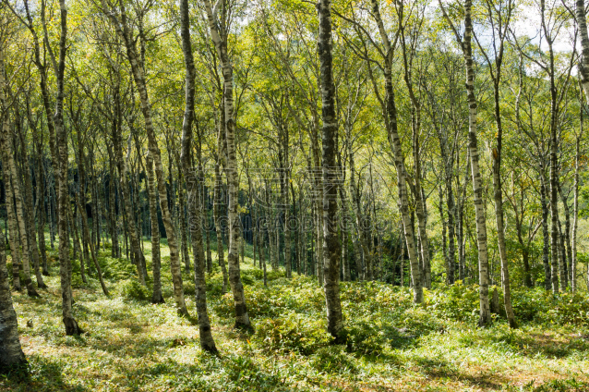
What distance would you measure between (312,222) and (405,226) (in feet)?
53.2

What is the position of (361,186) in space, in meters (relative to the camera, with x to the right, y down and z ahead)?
(5.31, -0.76, 30.59)

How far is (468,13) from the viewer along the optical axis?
10.5m

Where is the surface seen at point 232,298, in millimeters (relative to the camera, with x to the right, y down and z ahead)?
(-2460, 4038, 15242)

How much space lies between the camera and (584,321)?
38.3ft

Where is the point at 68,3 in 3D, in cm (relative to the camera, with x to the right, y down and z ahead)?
(-1010, -861, 1744)

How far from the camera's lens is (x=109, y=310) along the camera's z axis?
49.6 feet

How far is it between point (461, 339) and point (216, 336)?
6.85 meters

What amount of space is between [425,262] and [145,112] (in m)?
14.0

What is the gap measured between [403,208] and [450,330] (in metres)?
4.79

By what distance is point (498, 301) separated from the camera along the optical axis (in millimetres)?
12539

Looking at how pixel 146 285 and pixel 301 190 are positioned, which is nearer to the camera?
pixel 146 285

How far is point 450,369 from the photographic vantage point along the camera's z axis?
8.26 meters

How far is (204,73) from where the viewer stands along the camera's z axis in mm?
20487

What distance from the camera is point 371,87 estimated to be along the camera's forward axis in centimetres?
2230

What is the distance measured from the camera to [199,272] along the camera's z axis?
9.44m

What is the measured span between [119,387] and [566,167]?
91.7ft

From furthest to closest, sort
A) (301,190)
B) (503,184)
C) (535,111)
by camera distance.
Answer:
(301,190) → (503,184) → (535,111)

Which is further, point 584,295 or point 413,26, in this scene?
point 413,26

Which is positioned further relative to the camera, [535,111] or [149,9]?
[535,111]

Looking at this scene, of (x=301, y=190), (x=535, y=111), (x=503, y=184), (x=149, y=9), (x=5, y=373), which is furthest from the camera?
(x=301, y=190)

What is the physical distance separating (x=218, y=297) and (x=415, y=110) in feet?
40.0

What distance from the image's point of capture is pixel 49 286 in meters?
19.9
